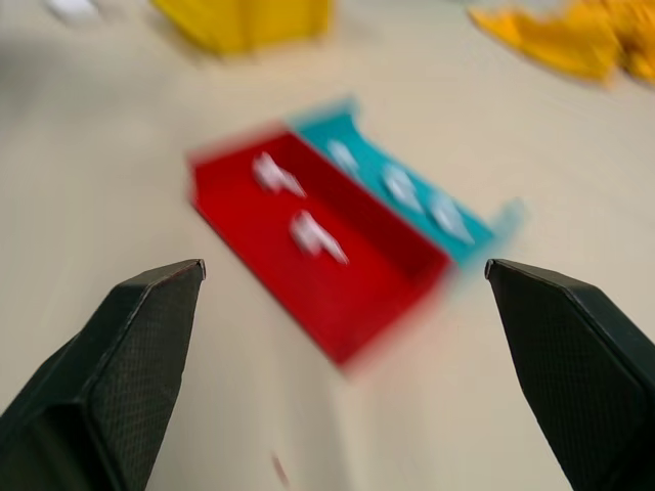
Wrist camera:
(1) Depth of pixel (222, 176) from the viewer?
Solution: 26.9 cm
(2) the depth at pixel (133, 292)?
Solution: 7.1 cm
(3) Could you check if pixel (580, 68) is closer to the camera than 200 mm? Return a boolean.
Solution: False
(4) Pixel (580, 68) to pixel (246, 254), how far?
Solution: 51.4 cm
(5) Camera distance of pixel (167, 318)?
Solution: 7.9 cm
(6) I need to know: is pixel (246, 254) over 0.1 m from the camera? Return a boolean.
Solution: True
